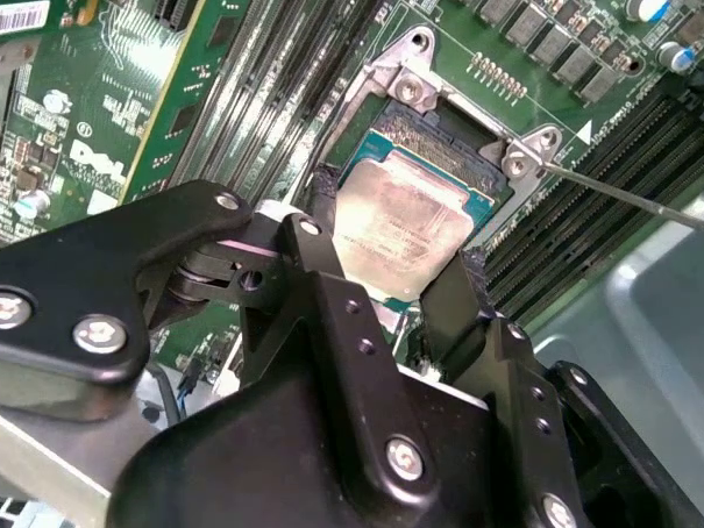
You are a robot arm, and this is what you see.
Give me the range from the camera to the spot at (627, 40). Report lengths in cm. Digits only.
14.1

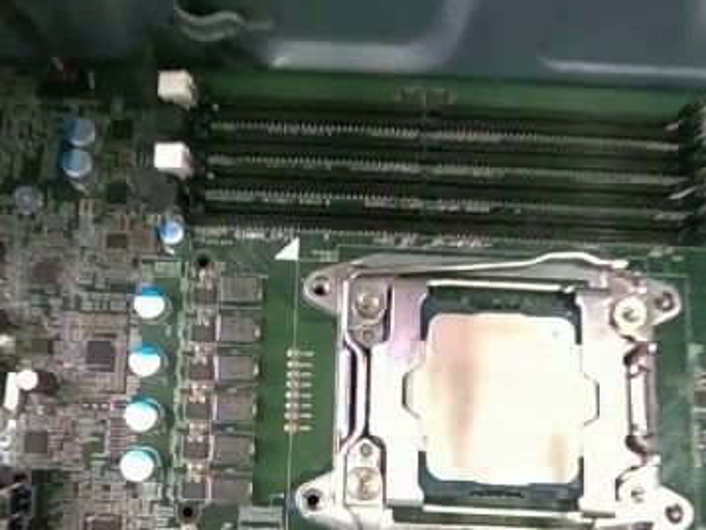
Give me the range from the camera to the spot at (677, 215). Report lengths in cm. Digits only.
22.2

